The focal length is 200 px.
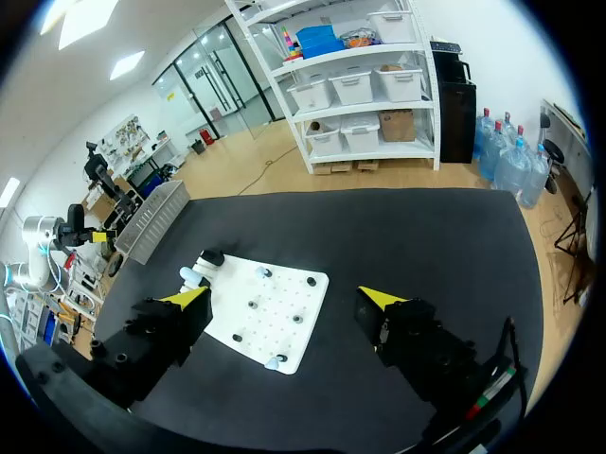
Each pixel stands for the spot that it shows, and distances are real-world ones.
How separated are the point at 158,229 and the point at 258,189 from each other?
1473mm

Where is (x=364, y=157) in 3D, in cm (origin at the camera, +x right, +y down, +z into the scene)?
(58.8, -51.1, 148.3)

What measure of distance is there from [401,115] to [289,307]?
157.0cm

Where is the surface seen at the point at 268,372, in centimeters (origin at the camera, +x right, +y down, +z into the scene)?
(-3.1, 21.1, 21.9)

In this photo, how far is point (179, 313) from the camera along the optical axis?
0.067 meters

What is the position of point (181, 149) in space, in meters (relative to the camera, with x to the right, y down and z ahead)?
(-2.623, -1.703, 4.074)

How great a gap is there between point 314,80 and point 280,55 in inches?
19.17

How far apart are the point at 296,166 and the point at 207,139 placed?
2958 millimetres

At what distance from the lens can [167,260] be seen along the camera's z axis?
1.582ft

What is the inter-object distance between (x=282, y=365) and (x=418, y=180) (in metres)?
1.544

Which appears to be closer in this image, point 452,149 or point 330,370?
point 330,370

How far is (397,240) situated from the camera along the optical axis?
283mm

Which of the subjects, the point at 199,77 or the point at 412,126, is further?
the point at 199,77

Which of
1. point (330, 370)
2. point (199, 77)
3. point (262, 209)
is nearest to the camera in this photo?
point (330, 370)

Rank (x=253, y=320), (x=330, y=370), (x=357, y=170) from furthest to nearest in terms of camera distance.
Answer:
1. (x=357, y=170)
2. (x=253, y=320)
3. (x=330, y=370)

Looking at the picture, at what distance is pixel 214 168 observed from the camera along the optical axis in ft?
9.435

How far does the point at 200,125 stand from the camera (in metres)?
3.833

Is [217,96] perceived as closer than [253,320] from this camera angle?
No

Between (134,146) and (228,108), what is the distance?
212.8 cm

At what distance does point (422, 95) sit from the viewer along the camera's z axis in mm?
983

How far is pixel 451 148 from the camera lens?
1.139 meters

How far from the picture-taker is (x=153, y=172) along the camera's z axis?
321.7 cm

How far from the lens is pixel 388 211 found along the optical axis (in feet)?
1.070
